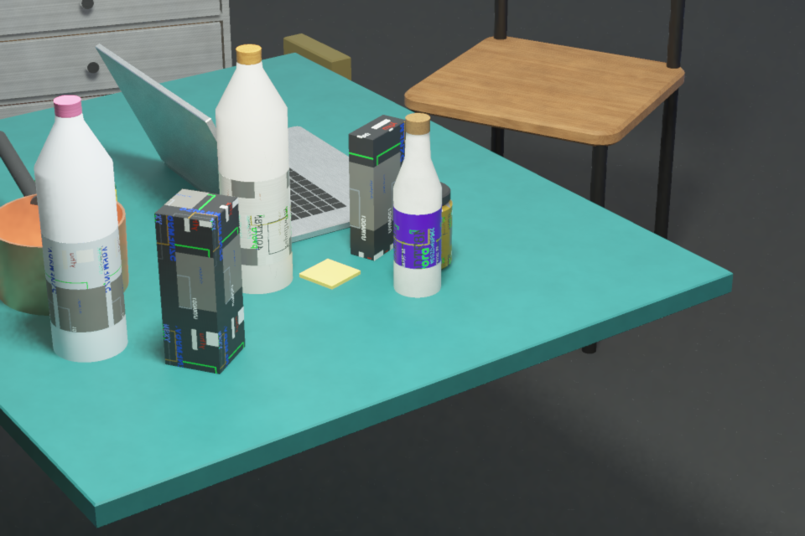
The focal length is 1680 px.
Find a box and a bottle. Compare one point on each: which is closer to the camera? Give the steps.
Box: pixel (374, 184), depth ~ 216.3 cm
Bottle: pixel (80, 239), depth ~ 190.1 cm
Compare the depths: 190.1 < 216.3
Closer: bottle
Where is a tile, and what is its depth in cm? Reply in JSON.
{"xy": [329, 274], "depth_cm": 216.6}
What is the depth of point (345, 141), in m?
2.59
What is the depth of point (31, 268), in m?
2.05
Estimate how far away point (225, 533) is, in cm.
271.1
